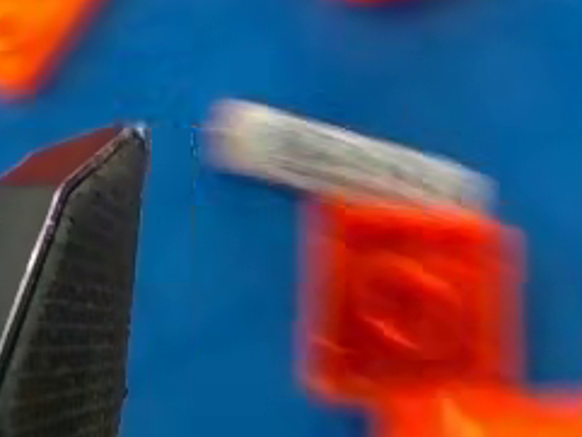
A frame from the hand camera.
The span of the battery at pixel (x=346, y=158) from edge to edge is 1.2 centimetres.
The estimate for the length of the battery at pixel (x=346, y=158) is 5.3 centimetres.
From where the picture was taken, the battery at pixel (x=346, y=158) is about 16.8 centimetres away.
